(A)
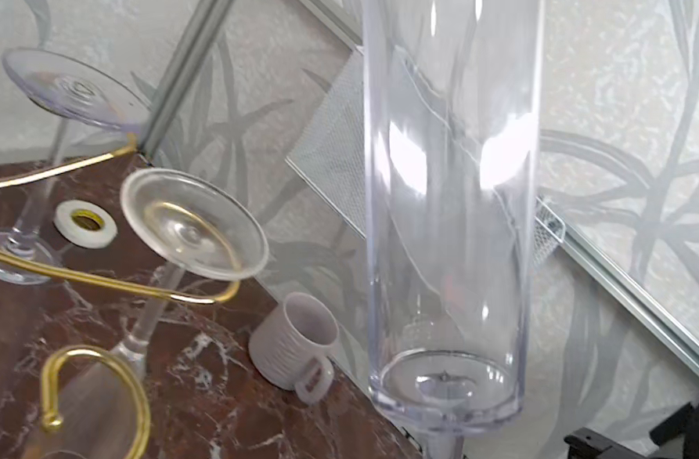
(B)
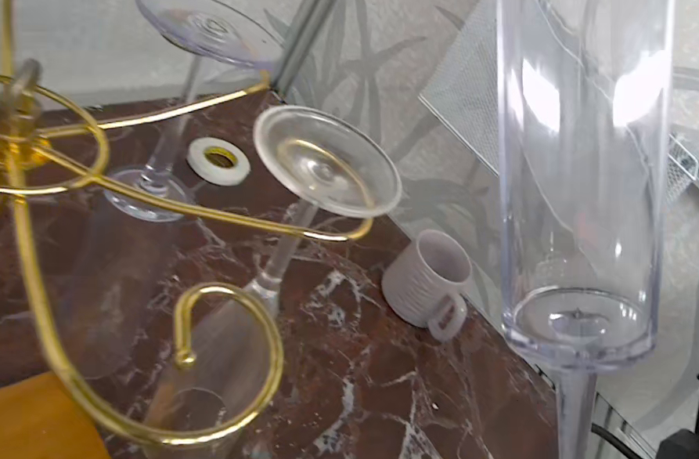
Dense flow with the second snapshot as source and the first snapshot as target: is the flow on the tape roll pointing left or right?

left

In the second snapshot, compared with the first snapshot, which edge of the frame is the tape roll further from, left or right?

left

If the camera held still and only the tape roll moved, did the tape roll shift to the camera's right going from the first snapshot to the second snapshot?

yes

